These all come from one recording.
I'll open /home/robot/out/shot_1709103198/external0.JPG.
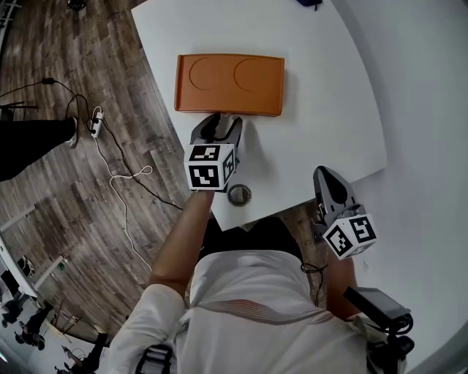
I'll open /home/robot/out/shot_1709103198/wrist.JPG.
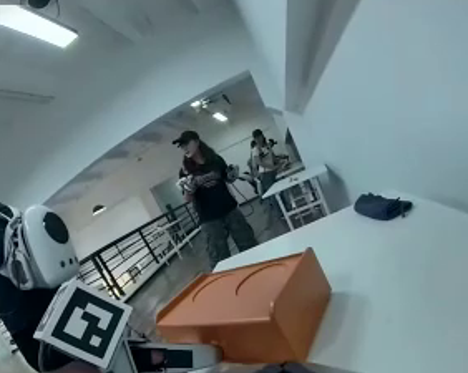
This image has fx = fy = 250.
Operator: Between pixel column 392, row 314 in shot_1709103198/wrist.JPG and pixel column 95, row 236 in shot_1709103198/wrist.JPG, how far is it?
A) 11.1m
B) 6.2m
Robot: B) 6.2m
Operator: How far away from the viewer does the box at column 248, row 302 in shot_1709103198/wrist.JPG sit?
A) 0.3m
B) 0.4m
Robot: A) 0.3m
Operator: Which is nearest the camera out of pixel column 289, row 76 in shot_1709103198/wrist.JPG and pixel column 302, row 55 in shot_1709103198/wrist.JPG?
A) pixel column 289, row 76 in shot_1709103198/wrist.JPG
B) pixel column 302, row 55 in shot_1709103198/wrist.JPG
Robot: B) pixel column 302, row 55 in shot_1709103198/wrist.JPG
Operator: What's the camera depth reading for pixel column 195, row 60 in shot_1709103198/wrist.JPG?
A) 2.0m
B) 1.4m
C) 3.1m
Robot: C) 3.1m
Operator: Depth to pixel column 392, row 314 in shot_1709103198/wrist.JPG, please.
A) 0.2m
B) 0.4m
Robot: A) 0.2m
